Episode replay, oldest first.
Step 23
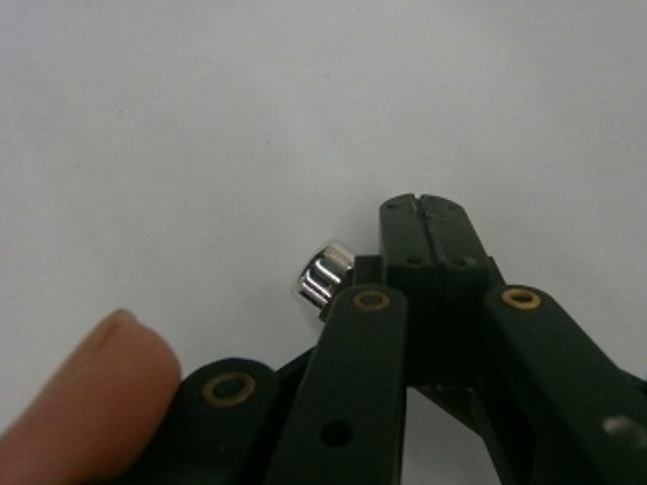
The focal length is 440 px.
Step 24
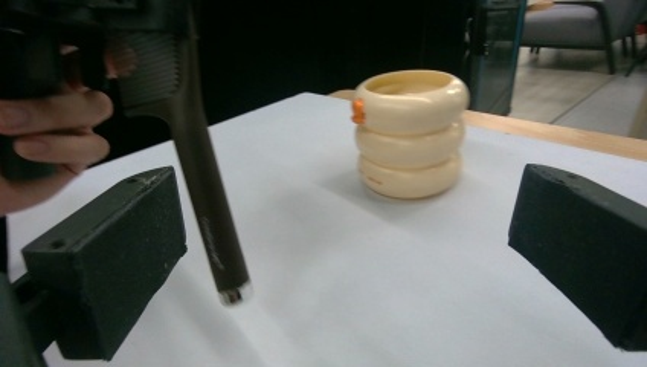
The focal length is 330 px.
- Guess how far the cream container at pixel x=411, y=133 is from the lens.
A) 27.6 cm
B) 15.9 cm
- A) 27.6 cm
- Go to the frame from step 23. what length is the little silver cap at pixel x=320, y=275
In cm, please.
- 1.8 cm.
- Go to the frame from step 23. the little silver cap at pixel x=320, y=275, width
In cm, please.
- 1.0 cm.
